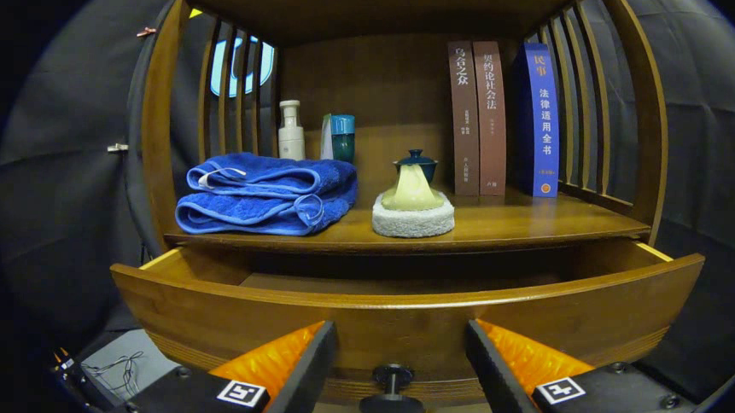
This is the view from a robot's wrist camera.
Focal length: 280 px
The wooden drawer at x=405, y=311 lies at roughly 0.138 m from the camera.
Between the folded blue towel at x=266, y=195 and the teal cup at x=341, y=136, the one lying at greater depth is the teal cup.
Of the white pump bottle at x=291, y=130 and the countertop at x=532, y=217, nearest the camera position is the countertop.
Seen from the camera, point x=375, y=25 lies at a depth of 0.433 m.
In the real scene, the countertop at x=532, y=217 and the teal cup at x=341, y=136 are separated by 0.300 m, point to point.
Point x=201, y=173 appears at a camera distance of 0.269 m.
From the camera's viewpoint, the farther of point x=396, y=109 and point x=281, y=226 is point x=396, y=109.
